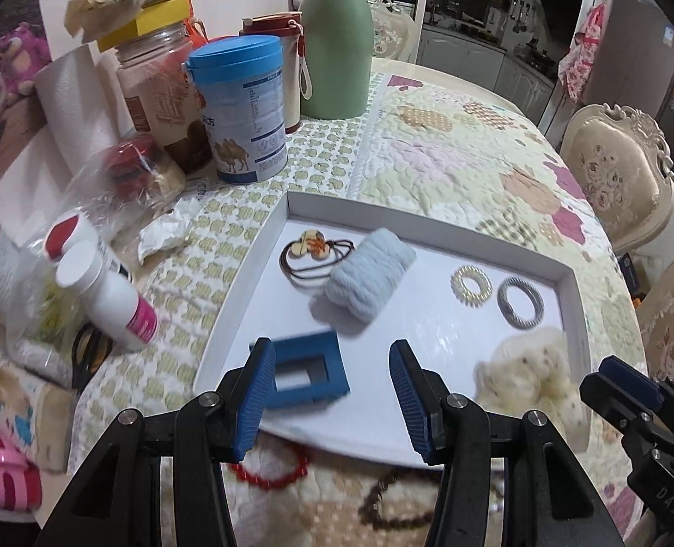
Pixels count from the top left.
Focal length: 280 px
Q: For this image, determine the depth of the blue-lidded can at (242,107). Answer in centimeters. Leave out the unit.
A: 24.9
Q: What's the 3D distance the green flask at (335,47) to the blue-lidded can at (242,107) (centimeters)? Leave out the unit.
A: 20.8
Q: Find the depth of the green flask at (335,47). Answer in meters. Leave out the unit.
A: 0.329
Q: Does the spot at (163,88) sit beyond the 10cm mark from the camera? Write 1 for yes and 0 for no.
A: 1
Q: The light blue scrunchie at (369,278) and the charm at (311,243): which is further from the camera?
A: charm
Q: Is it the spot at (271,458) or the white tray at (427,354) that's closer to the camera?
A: spot at (271,458)
